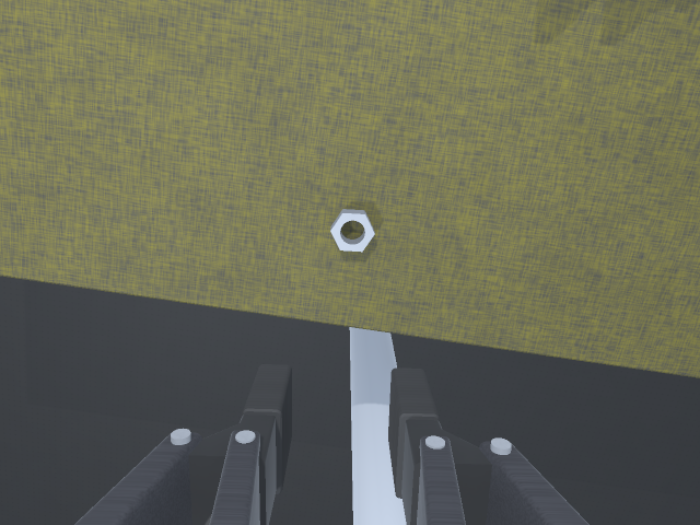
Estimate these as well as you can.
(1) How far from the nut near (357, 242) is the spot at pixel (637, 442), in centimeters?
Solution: My estimate is 150.3 centimeters.
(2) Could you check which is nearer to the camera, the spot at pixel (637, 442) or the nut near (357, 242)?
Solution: It's the nut near (357, 242).
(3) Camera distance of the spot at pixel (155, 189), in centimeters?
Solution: I'd say 44.5 centimeters.
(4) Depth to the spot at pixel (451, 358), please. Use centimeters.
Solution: Depth: 149.1 centimeters.
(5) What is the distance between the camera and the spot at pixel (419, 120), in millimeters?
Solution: Maybe 430 millimeters.
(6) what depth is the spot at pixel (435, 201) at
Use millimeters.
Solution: Looks like 450 millimeters.
